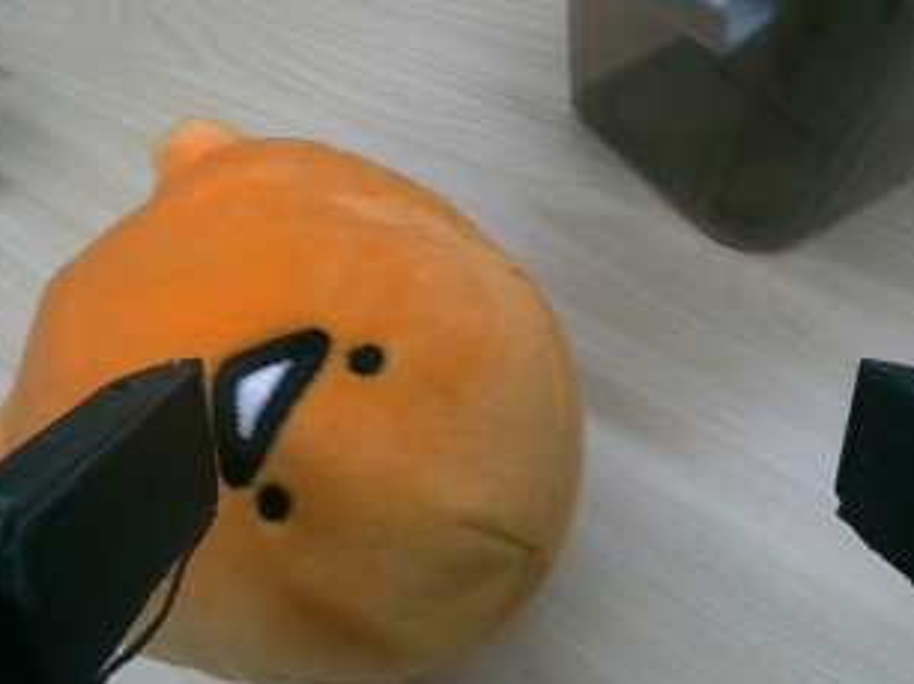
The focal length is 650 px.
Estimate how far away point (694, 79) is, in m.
0.209
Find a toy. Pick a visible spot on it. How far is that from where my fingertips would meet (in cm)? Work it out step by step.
Where the fingertips would meet: at (519, 371), depth ≈ 11.2 cm
Toy: at (294, 270), depth ≈ 11.6 cm
Ahead = object depth - fingertip depth = 11.6 - 11.2 = 0.4 cm
Right of the fingertips ≈ -4.0 cm
Down from the fingertips ≈ -1.8 cm
Total distance = √(ahead² + right² + down²) = √(0.4² + (-4.0)² + (-1.8)²) = 4.4 cm
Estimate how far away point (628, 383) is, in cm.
22.2
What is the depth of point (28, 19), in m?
0.370
